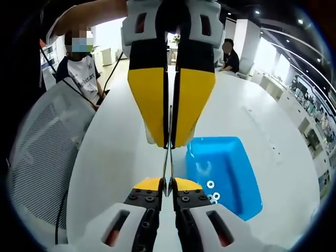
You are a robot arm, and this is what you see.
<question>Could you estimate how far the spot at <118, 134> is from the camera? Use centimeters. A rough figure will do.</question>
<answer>25 cm</answer>
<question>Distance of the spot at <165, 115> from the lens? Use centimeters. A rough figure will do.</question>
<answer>6 cm</answer>
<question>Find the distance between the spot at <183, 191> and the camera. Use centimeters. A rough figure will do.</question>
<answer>8 cm</answer>
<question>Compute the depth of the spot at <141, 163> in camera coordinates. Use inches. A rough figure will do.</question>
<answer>8 in</answer>
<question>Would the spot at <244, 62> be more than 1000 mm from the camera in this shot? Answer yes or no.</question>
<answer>yes</answer>
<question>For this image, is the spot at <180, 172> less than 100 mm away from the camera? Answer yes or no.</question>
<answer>no</answer>
